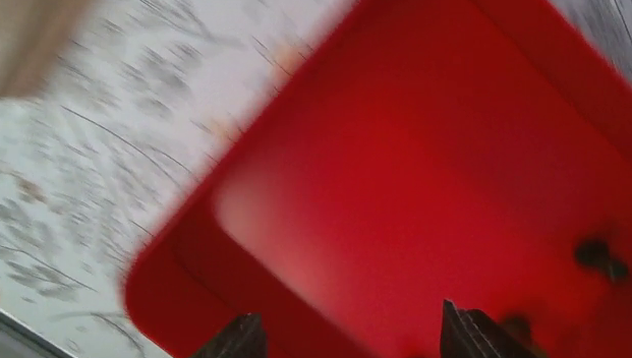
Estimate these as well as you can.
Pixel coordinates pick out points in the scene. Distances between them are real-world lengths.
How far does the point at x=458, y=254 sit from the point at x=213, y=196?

About 4.8in

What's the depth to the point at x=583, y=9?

About 7.4in

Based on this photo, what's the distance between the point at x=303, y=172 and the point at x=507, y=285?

About 4.6in

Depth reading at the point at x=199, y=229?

About 8.5in

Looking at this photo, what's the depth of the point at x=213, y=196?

About 8.4in

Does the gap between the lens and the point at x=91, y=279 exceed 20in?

No

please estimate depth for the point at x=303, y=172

About 8.2in

